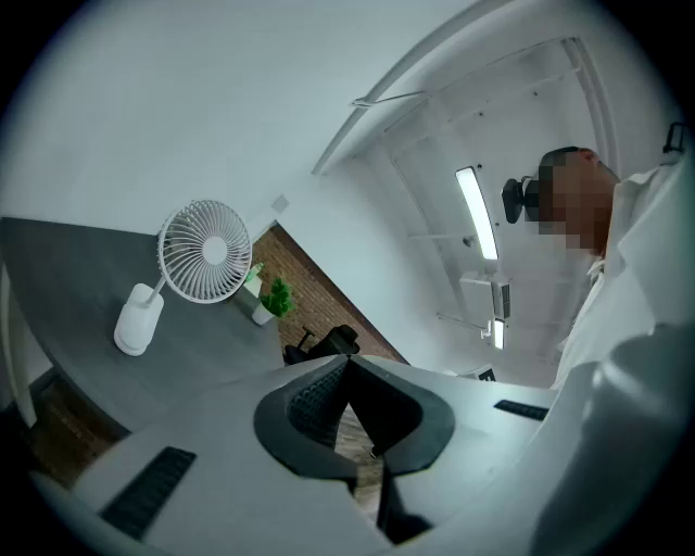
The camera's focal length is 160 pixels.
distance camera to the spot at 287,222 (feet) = 6.7
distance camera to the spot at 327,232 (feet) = 7.6
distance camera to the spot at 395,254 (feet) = 9.5
